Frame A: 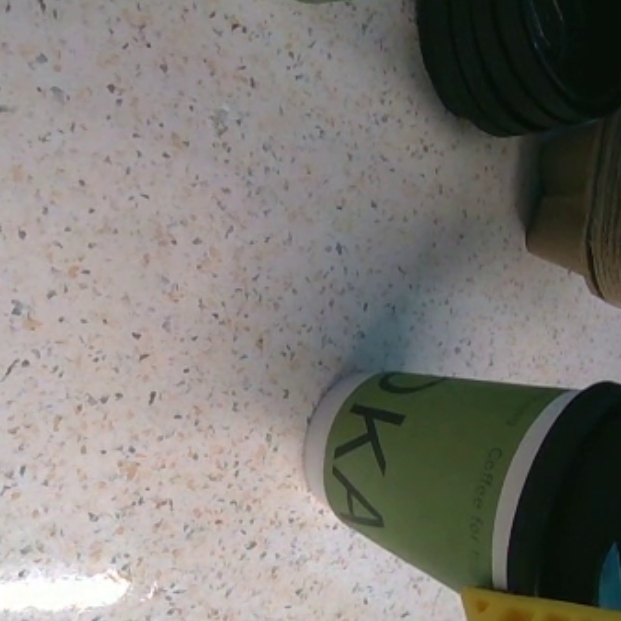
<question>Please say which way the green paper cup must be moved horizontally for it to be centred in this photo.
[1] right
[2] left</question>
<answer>2</answer>
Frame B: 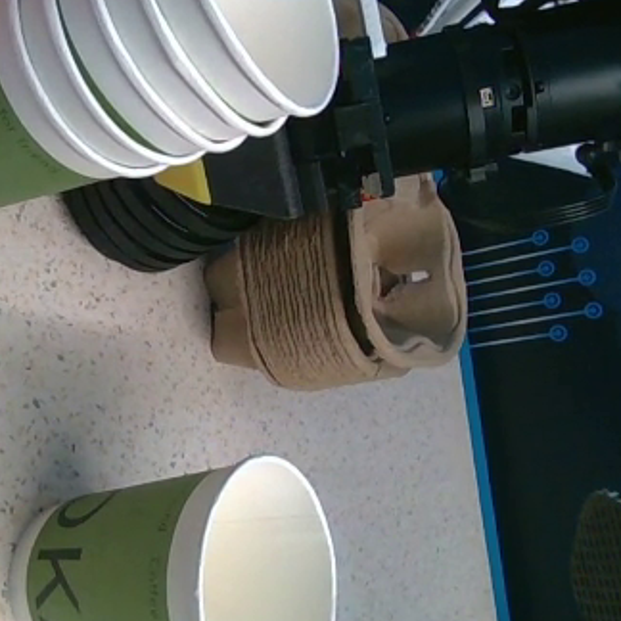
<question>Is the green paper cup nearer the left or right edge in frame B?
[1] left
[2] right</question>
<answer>1</answer>
